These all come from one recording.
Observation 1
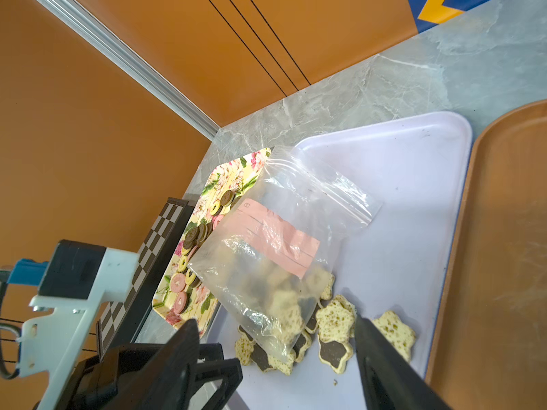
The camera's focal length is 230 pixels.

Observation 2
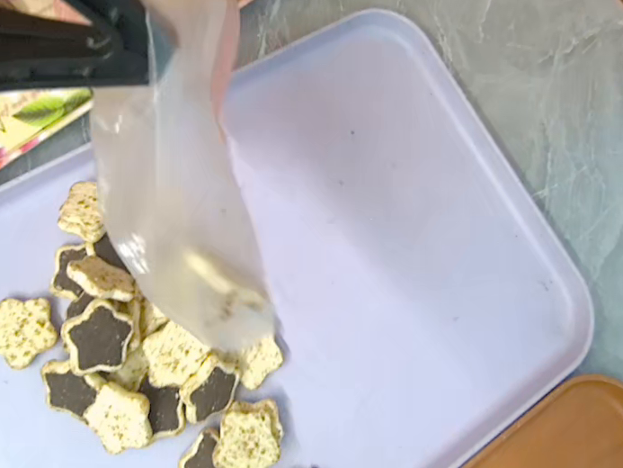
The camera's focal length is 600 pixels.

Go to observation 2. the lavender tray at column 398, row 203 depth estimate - 34.0 cm.
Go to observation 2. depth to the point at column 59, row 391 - 27.8 cm.
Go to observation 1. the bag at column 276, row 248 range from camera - 20.7 cm.
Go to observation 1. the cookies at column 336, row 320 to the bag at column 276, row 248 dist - 7.2 cm.
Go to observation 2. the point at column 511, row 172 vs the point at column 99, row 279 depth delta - 7.2 cm.
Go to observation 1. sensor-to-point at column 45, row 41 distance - 52.9 cm.
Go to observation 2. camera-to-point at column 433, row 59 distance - 35.3 cm.
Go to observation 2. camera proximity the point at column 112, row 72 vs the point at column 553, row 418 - The point at column 112, row 72.
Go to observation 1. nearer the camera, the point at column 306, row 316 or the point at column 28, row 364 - The point at column 28, row 364.
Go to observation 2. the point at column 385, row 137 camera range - 34.7 cm.
